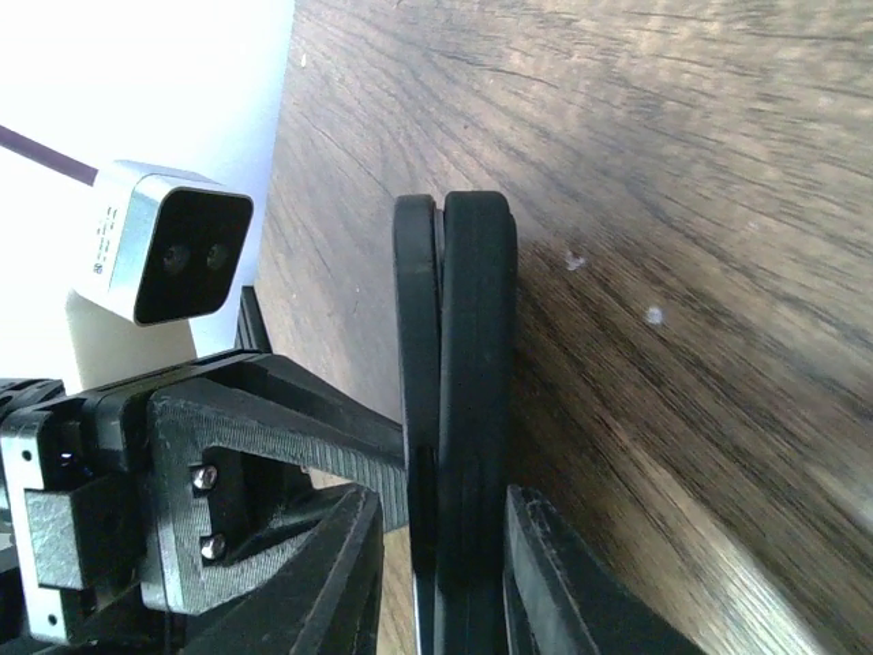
Is the direct distance between the thin phone at (415, 343) and the gripper's fingertips over 3 inches? True or false? Answer: False
Does the gripper's current heading pass within 2 inches of the thicker case at (474, 343)? True or false? Answer: True
